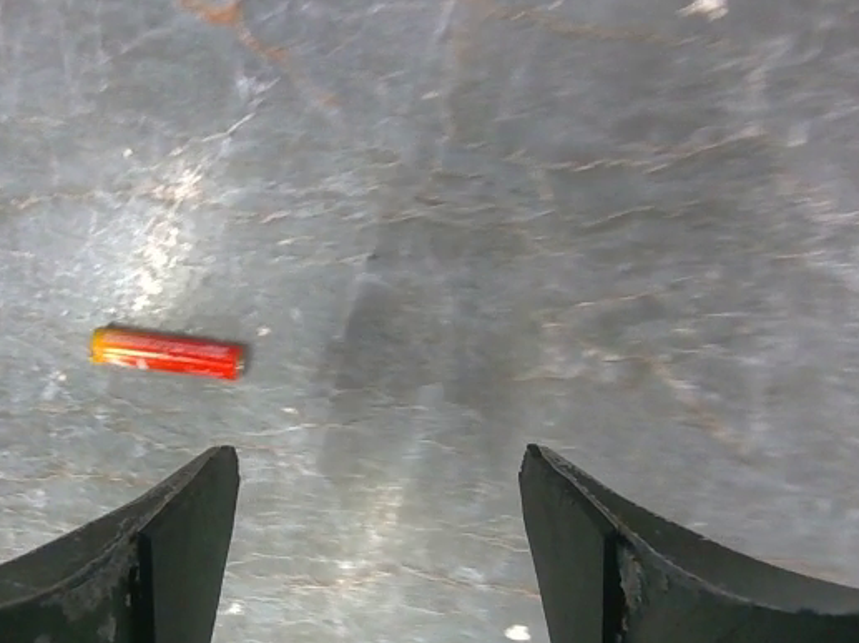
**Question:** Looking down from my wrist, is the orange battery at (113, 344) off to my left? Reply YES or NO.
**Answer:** YES

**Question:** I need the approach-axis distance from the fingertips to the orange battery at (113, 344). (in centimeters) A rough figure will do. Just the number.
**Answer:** 5

